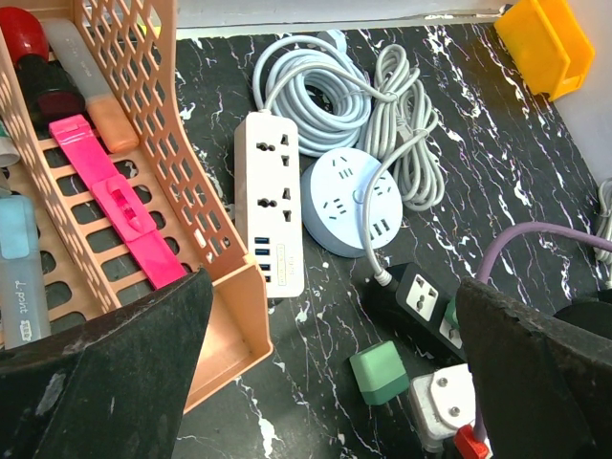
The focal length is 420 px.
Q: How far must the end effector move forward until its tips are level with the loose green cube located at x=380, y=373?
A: about 5.6 cm
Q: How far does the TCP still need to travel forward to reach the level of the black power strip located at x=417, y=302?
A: about 11.5 cm
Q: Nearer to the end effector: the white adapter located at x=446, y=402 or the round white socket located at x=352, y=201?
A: the white adapter
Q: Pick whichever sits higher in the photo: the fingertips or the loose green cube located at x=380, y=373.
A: the fingertips
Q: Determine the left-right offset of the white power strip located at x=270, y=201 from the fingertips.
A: left: 5.3 cm
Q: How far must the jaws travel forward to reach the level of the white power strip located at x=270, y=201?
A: about 16.0 cm
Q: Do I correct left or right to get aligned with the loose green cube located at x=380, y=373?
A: right
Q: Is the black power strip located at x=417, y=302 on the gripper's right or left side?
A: right
